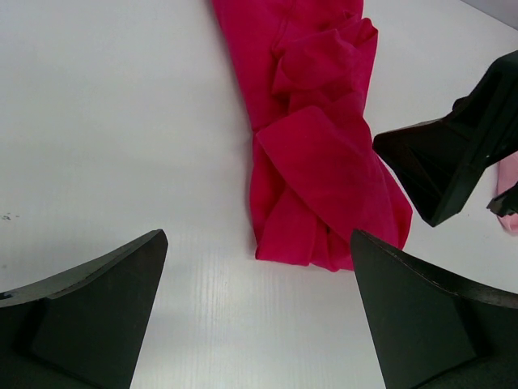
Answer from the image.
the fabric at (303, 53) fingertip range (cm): 20.1
